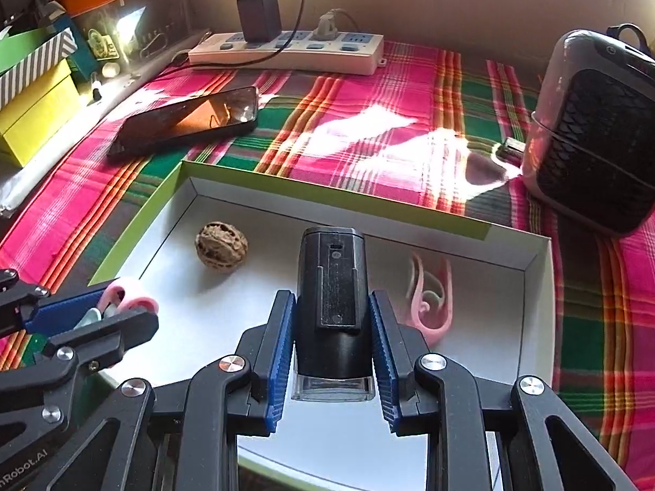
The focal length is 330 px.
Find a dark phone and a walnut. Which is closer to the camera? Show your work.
Dark phone: at (227, 113), depth ≈ 28.9 cm
Walnut: at (221, 246), depth ≈ 17.6 cm
Depths: 17.6 < 28.9
Answer: walnut
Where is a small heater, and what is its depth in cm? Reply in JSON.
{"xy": [581, 132], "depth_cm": 15.3}
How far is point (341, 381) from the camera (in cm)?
9.5
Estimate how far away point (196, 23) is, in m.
0.53
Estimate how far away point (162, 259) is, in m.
0.20
